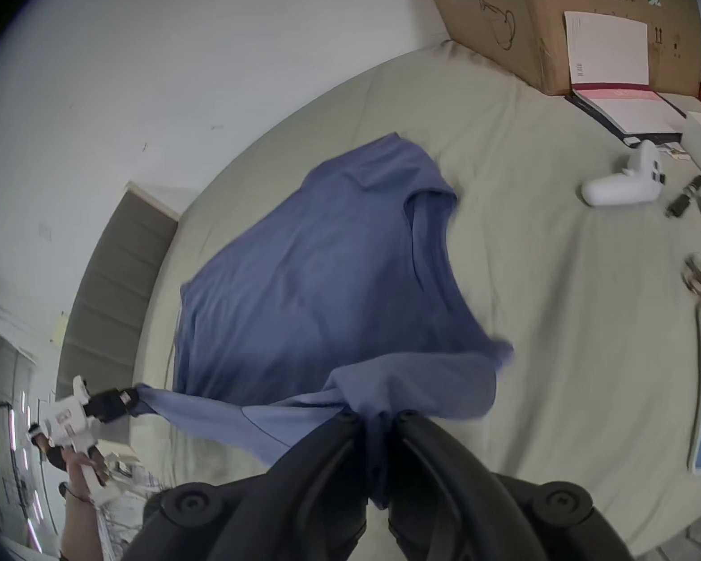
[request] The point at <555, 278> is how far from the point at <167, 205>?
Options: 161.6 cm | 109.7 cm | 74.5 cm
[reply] 161.6 cm
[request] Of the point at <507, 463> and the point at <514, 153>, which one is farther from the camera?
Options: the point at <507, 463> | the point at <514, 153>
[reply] the point at <514, 153>
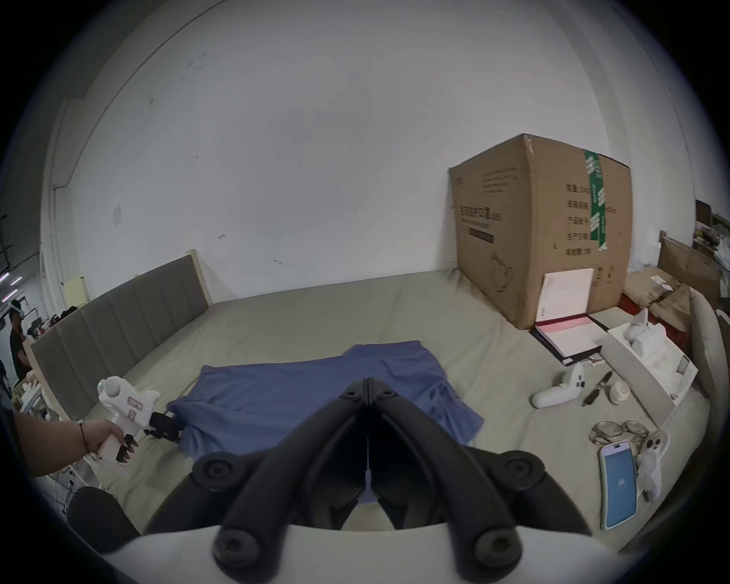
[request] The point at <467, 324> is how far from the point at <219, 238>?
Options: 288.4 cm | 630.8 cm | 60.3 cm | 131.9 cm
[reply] 131.9 cm
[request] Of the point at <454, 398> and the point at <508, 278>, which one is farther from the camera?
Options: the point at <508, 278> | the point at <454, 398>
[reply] the point at <508, 278>
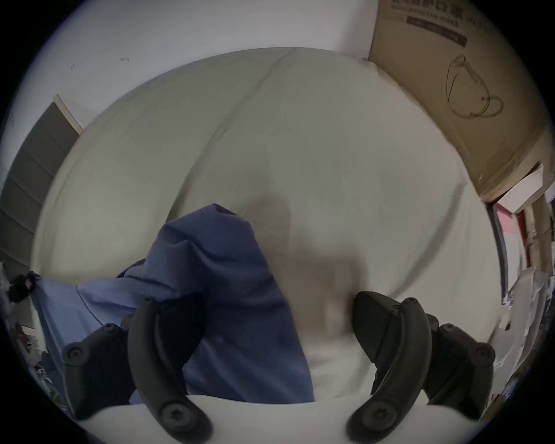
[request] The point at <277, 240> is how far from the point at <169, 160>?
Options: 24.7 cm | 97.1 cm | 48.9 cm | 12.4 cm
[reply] 12.4 cm
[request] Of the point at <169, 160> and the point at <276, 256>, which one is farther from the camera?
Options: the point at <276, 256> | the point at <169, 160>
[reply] the point at <169, 160>
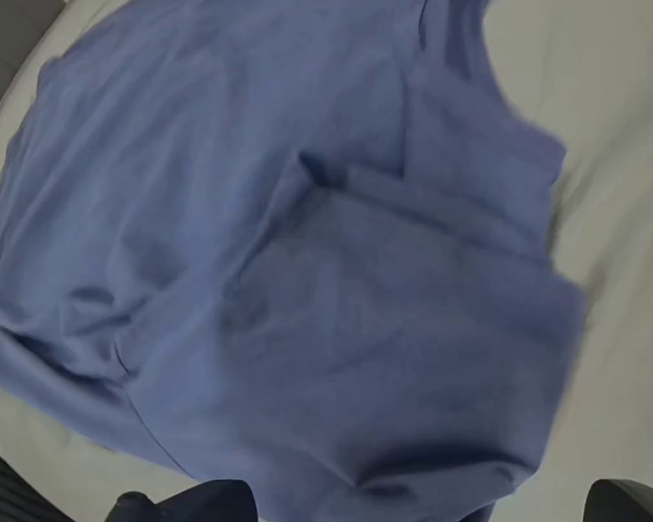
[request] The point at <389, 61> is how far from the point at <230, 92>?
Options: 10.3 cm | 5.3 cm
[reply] 10.3 cm
